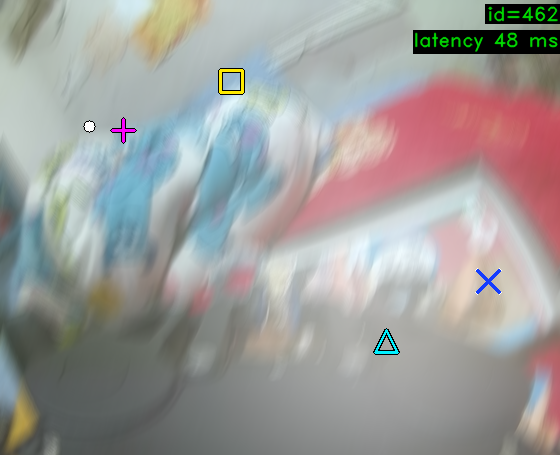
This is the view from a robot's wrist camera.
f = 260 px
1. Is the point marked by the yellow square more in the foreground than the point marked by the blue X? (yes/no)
No
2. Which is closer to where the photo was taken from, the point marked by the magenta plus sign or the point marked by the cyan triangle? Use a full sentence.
Comparing how far the point marked by the magenta plus sign and the point marked by the cyan triangle are from the camera, the nearer is the point marked by the cyan triangle.
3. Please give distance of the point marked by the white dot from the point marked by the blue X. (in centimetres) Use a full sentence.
Measured in 3D, the distance from the point marked by the white dot to the point marked by the blue X is 166.4cm.
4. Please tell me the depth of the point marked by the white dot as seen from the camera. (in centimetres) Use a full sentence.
The point marked by the white dot lies at roughly 111.4cm from the camera.
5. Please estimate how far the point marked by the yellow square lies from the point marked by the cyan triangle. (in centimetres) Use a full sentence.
The vector from the point marked by the yellow square to the point marked by the cyan triangle has a length of 119.6cm.
